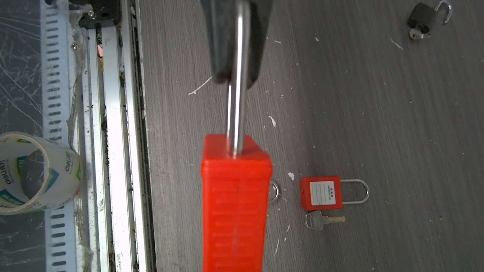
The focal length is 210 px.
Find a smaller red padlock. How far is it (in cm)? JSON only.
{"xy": [319, 189], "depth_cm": 25.8}
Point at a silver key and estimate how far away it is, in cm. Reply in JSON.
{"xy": [315, 220], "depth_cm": 27.0}
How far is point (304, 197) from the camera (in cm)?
25.9
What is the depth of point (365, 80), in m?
0.296
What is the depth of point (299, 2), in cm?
31.1
